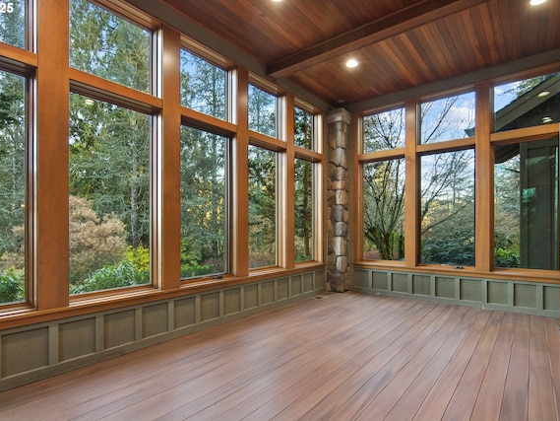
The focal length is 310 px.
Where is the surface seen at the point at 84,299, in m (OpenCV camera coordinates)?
(-1.78, 0.81, 2.88)

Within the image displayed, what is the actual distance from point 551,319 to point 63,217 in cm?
580

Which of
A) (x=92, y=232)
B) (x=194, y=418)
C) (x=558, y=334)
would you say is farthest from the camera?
(x=558, y=334)

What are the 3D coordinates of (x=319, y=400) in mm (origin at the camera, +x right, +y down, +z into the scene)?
(278, 1338, 2208)

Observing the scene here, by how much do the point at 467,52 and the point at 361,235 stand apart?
3307mm

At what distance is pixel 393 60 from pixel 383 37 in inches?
36.3

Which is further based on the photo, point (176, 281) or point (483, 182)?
point (483, 182)

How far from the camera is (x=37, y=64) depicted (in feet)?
8.48

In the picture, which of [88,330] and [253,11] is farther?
[253,11]

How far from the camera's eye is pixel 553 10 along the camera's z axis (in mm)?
3418

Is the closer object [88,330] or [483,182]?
[88,330]

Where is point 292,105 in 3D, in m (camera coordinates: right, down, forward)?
(0.22, -1.74, 5.23)

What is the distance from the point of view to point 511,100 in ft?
15.4

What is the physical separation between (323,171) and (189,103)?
2.89 meters

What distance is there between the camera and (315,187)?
230 inches

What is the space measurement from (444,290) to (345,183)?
8.04 ft

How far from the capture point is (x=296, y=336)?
11.4 ft

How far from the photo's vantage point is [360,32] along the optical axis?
3.73 metres

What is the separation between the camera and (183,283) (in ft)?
12.0

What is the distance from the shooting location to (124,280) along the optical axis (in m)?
3.22

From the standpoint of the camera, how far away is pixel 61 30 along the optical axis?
2717 millimetres

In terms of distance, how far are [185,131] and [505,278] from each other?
16.1 feet

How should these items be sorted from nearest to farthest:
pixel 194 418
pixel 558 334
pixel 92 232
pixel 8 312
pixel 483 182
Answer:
pixel 194 418
pixel 8 312
pixel 92 232
pixel 558 334
pixel 483 182
